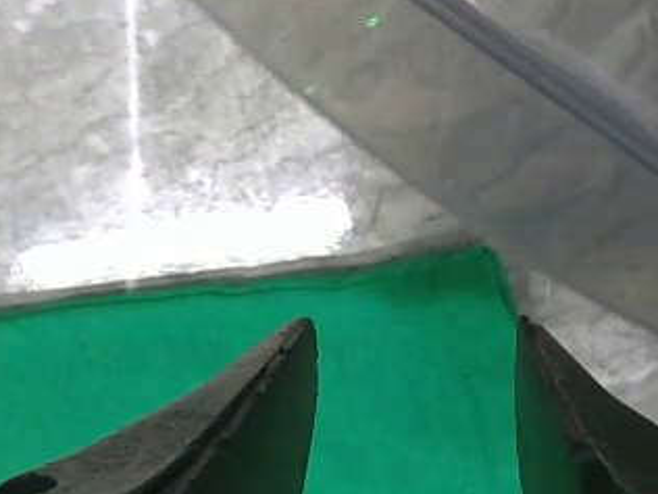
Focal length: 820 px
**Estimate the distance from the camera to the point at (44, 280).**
7.7 inches

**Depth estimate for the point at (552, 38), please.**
6.0 inches

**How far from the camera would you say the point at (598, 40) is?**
5.9 inches

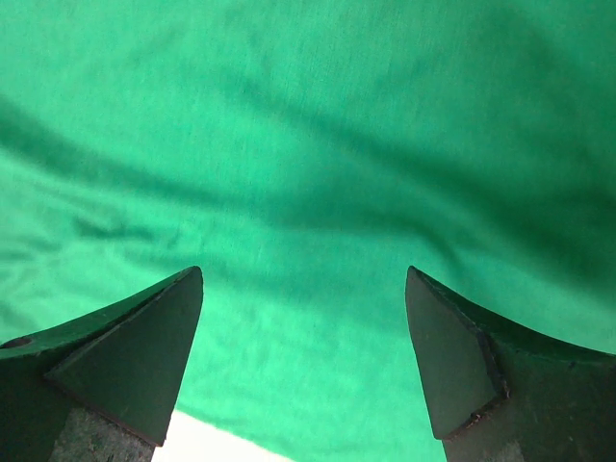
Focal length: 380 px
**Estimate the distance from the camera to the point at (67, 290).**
9.9 inches

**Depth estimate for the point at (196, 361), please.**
10.0 inches

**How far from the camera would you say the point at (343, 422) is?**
9.8 inches

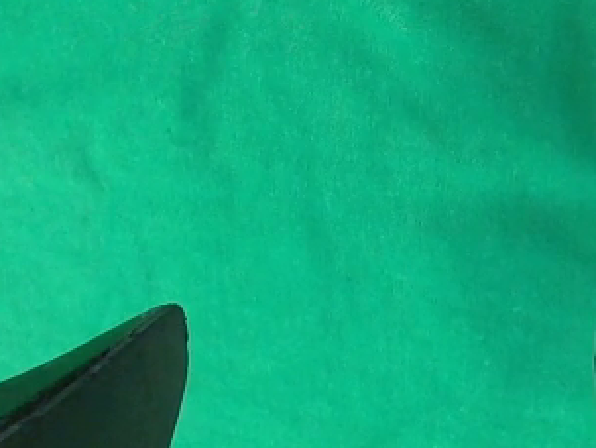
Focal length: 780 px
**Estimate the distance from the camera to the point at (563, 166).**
7.3 inches

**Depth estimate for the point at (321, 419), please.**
10.0 inches

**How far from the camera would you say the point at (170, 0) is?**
8.8 inches

